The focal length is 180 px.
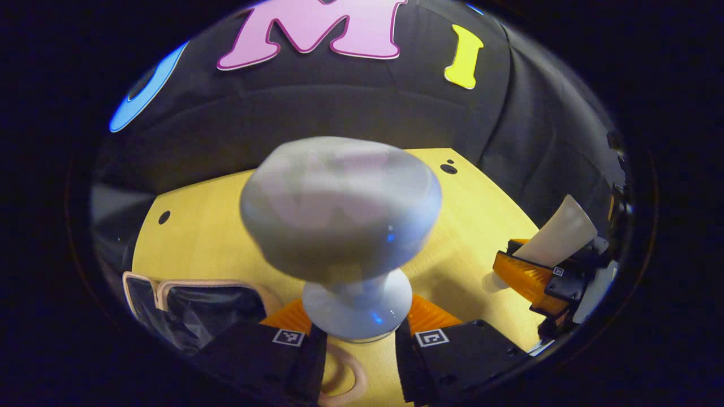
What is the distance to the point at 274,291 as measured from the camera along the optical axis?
0.692 ft

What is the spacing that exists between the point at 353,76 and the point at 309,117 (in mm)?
147

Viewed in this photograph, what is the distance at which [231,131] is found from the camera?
0.953 ft

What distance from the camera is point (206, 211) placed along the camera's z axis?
30.9 centimetres

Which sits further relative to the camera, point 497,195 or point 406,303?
point 497,195

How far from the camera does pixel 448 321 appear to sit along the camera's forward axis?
70mm

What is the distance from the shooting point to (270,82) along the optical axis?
0.783 feet

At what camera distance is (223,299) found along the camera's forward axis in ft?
0.521

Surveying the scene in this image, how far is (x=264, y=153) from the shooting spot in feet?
1.255

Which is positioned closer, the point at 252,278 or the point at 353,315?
the point at 353,315

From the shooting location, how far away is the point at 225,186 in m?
0.371

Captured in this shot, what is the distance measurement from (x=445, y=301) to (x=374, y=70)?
1.694ft

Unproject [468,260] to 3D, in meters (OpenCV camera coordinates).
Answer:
(0.192, 0.109, 0.271)

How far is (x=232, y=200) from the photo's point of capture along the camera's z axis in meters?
0.339

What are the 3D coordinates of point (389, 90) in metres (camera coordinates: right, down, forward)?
(0.067, -0.316, 0.347)

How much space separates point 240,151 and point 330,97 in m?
0.253

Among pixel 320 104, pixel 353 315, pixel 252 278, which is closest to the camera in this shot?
pixel 353 315

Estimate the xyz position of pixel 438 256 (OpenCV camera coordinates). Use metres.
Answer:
(0.130, 0.097, 0.276)

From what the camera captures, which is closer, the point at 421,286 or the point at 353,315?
the point at 353,315

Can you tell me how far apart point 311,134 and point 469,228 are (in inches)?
16.79

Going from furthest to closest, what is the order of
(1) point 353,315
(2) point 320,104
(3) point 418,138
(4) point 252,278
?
1. (3) point 418,138
2. (2) point 320,104
3. (4) point 252,278
4. (1) point 353,315

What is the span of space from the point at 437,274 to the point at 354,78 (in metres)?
0.460

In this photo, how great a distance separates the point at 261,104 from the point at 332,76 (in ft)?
0.533
